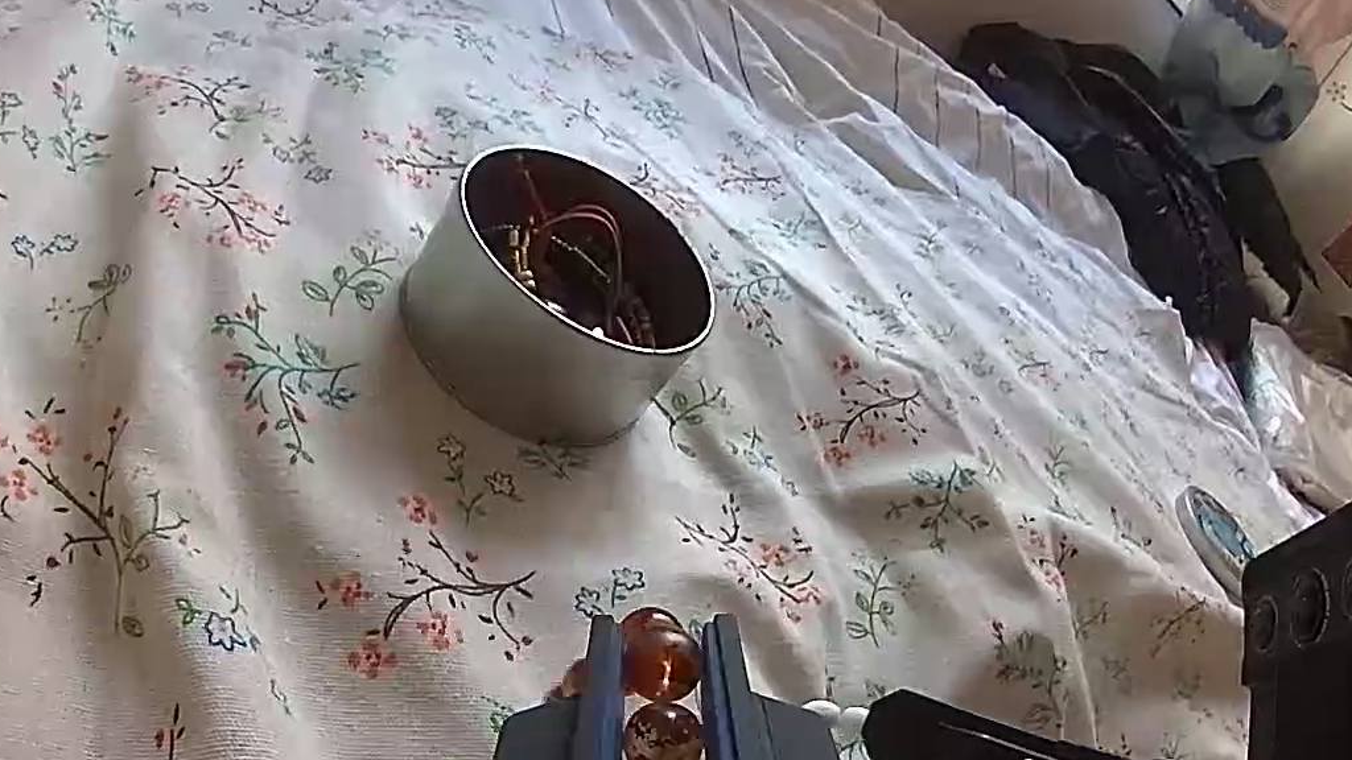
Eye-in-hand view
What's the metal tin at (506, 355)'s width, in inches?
I'd put it at 3.5 inches.
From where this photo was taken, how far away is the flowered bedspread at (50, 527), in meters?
Depth: 0.157 meters.
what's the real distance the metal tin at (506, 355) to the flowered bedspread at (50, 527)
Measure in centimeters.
approx 13.9 centimeters
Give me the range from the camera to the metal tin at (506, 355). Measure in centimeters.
Somewhere near 24.0 centimeters.
